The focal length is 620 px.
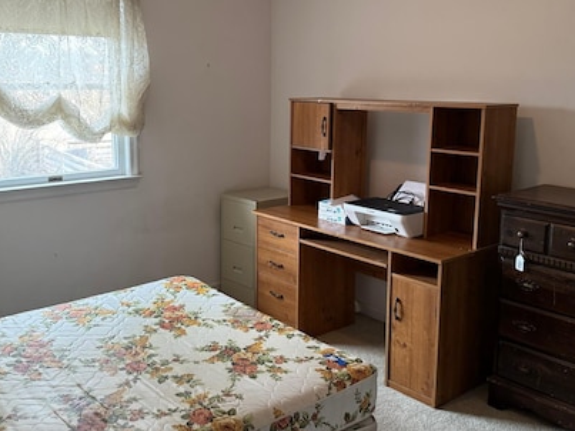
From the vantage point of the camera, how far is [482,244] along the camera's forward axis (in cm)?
308

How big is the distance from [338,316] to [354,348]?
1.07 ft

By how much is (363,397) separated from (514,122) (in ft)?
5.31

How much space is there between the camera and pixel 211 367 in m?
2.23

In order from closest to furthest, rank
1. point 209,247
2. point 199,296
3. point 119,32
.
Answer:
point 199,296 < point 119,32 < point 209,247

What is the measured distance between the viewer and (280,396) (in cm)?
206

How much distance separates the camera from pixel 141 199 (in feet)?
12.9

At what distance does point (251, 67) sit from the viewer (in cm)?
432

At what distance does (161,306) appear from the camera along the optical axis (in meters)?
2.79

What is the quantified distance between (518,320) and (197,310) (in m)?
1.43

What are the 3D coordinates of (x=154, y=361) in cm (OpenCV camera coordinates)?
(-49, 53, 226)

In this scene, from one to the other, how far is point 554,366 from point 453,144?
116 centimetres

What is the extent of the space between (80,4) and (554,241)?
2754 mm

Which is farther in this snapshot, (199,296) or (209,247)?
(209,247)

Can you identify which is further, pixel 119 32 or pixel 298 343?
pixel 119 32

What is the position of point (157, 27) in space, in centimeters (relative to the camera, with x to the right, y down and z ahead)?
(-82, -118, 380)

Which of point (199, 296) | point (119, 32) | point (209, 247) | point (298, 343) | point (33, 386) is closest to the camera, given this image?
point (33, 386)

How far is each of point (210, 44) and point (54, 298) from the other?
191 centimetres

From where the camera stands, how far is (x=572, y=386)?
272cm

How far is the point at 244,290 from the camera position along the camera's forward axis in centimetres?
421

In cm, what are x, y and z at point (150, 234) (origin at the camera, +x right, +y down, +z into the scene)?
(-90, 13, 403)

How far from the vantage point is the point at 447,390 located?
305 centimetres
